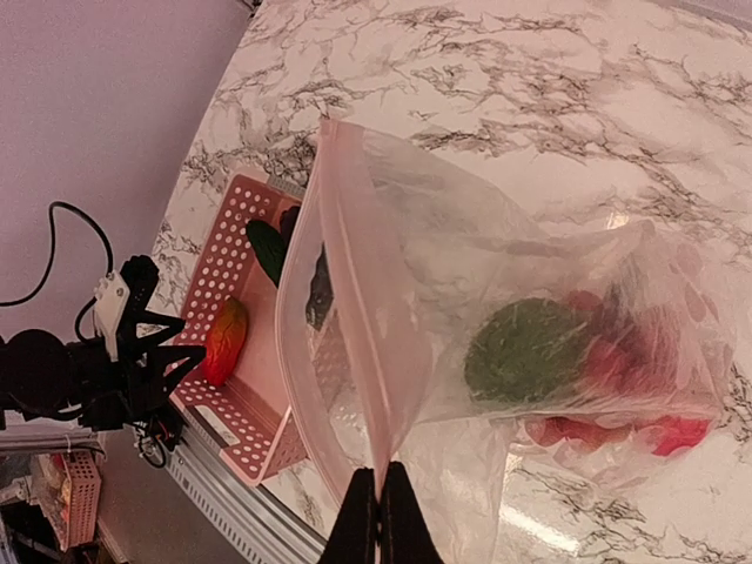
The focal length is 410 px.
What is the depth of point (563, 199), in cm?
33.2
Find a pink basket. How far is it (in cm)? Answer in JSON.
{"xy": [243, 417], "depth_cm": 45.3}
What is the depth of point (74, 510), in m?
0.674
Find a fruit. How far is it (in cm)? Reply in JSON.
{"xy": [226, 337], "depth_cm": 47.3}
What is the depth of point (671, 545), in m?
0.230
